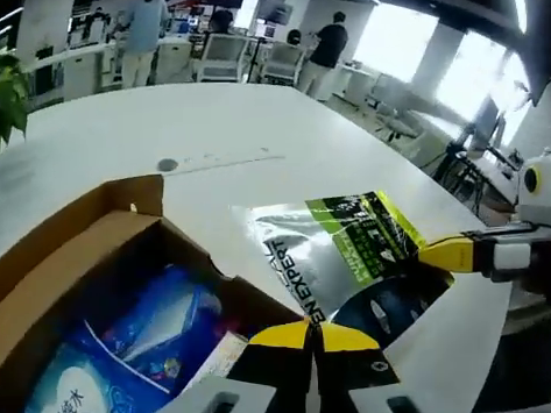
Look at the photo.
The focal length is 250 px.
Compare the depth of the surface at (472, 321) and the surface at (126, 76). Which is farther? Farther: the surface at (126, 76)
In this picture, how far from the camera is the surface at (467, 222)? Approximately 50.6 centimetres.
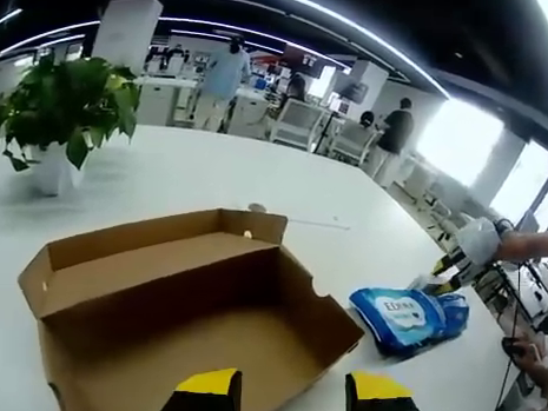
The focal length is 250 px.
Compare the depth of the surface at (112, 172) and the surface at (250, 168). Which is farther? Farther: the surface at (250, 168)
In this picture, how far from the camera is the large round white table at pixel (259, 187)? Approximately 65.3 centimetres.
